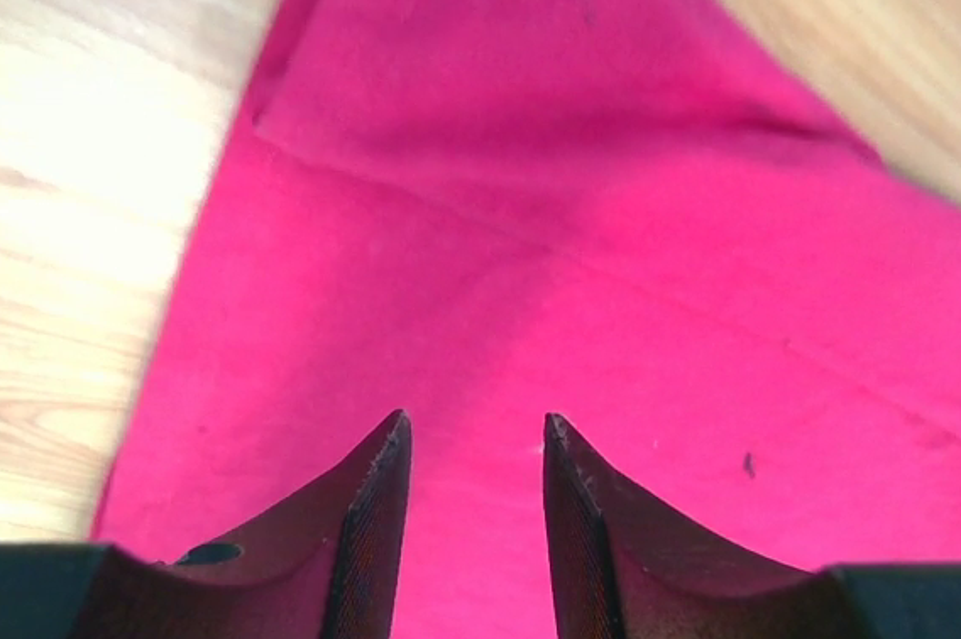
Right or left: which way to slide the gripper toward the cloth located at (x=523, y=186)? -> Going by the photo, right.
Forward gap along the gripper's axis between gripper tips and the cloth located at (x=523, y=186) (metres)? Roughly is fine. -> Close to 0.11m.
